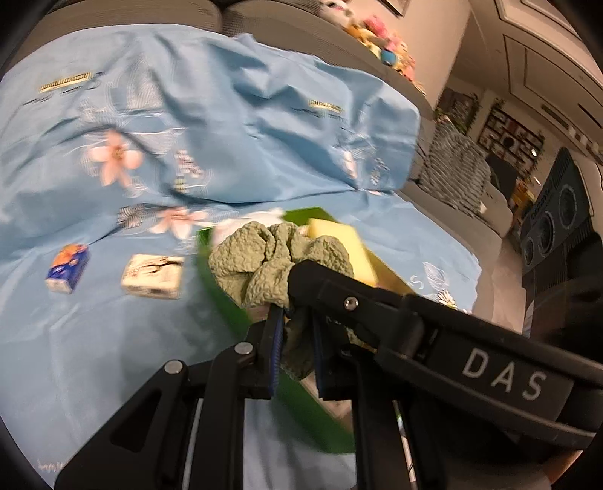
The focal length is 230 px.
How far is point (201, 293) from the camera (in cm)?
26.3
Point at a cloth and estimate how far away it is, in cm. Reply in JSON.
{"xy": [455, 172], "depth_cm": 98.9}
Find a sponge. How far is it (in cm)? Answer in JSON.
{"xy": [346, 233], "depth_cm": 28.2}
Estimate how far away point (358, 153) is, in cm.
60.5
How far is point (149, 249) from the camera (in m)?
0.288
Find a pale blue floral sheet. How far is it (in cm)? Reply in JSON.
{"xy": [136, 137], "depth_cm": 24.3}
